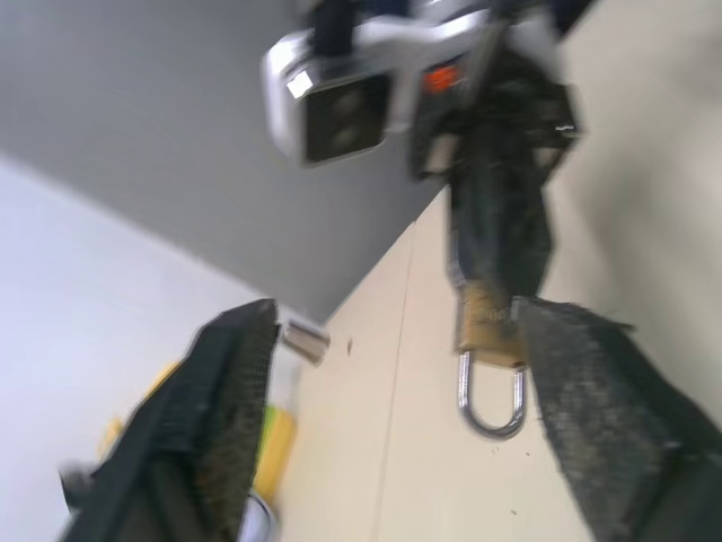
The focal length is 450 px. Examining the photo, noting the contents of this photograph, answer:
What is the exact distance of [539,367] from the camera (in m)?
0.090

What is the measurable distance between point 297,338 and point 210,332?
0.621 m

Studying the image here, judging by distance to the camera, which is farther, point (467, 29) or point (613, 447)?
point (467, 29)

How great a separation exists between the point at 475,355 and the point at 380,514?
26.9cm

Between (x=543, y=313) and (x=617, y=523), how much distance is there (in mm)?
39

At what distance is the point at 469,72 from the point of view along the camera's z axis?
14.3 centimetres

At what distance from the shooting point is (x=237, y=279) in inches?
34.87

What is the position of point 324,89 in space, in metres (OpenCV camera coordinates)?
(-0.013, -0.062, 0.150)

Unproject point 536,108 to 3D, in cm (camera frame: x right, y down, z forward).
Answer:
(6.0, -5.7, 15.2)

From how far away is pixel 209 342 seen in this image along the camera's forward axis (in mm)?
78

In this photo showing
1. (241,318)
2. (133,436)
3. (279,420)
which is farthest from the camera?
(279,420)

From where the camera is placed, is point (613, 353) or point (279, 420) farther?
point (279, 420)

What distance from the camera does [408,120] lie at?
0.574ft

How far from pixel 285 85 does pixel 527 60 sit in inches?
3.26

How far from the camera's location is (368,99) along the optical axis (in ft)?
0.531

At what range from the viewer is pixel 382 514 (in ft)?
1.117

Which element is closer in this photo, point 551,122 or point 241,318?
point 241,318

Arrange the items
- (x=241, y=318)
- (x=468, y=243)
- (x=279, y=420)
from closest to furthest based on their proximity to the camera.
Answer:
(x=241, y=318)
(x=468, y=243)
(x=279, y=420)

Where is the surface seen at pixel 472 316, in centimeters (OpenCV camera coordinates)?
(3.3, 1.3, 13.4)

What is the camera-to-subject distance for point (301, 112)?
6.00 inches

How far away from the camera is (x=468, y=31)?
146 mm
